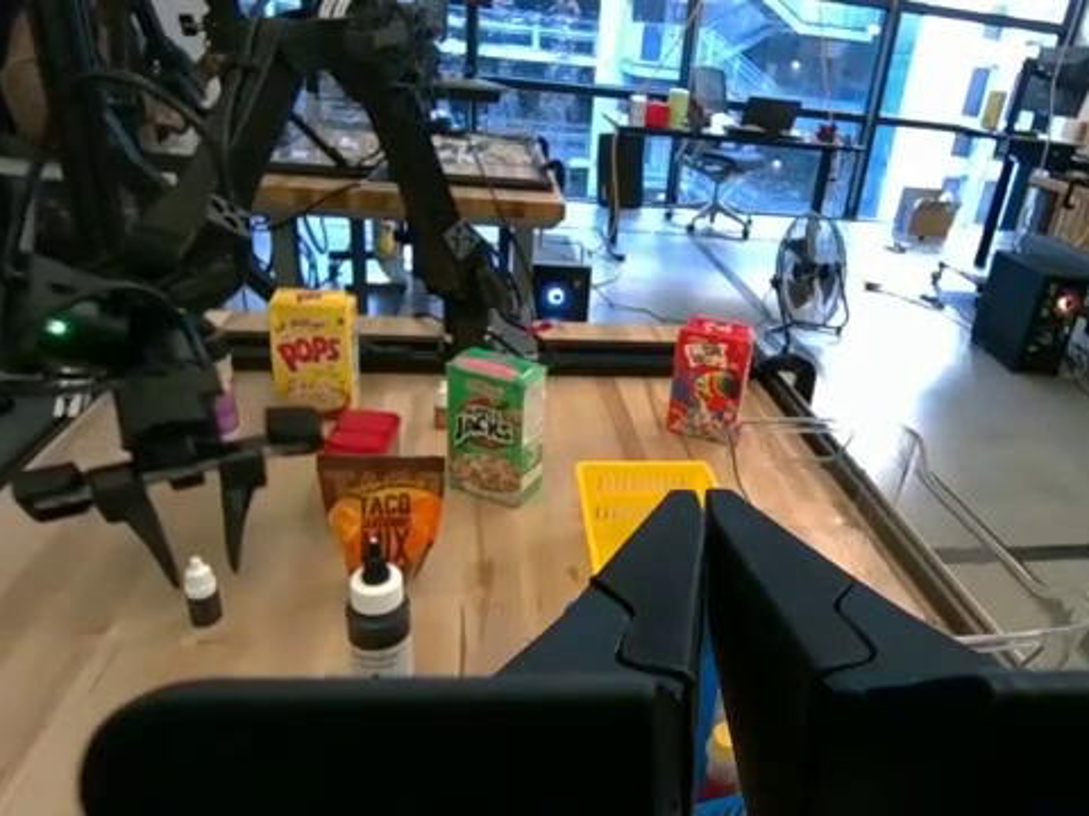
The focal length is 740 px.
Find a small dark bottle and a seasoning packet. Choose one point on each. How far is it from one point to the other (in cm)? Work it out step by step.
Small dark bottle: pixel (382, 644), depth ~ 40.2 cm
Seasoning packet: pixel (382, 490), depth ~ 48.6 cm
Gap across the image ~ 8.0 cm
Depth gap = 48.6 - 40.2 = 8.4 cm
Straight-line distance = sqrt(gap across the image**2 + depth gap**2) = sqrt(8.0**2 + 8.4**2) = 11.6 cm
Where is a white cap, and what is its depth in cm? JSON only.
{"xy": [200, 585], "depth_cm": 46.6}
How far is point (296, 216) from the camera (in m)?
1.61
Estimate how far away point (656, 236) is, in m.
4.40
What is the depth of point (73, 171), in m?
0.68
